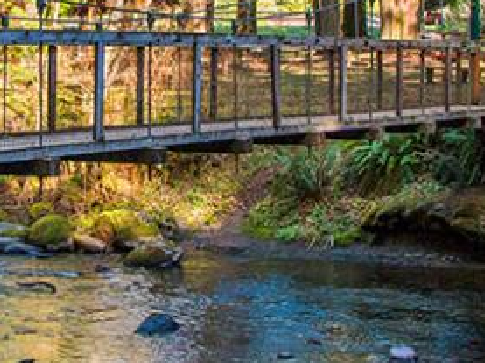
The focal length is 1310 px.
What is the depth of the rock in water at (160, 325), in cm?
1129.7
